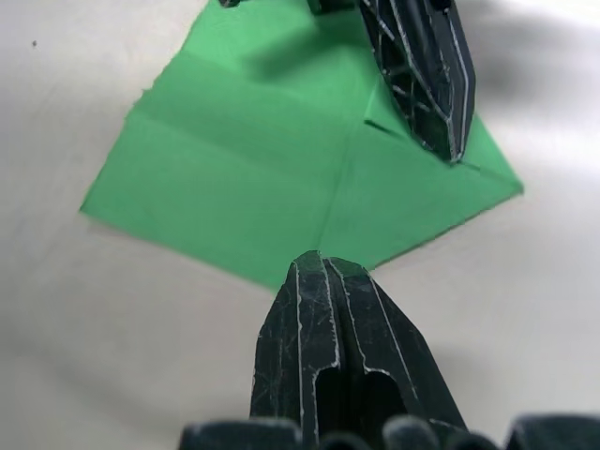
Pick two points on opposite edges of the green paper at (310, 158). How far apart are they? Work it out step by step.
True size ~ 12.7 cm
Opposite edges: (157, 80), (447, 229)
Size in pixels = sqrt((447 - 157)**2 + (229 - 80)**2) = 326 px
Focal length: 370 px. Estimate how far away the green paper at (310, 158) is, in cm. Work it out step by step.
Depth = focal length * true size / size in pixels = 370 * 12.7 / 326 = 14.4 cm
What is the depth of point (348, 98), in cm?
15.2
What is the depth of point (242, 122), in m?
0.144
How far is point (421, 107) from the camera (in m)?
0.134
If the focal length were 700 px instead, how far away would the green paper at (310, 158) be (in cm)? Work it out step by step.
Depth = focal length * true size / size in pixels = 700 * 12.7 / 326 = 27.3 cm
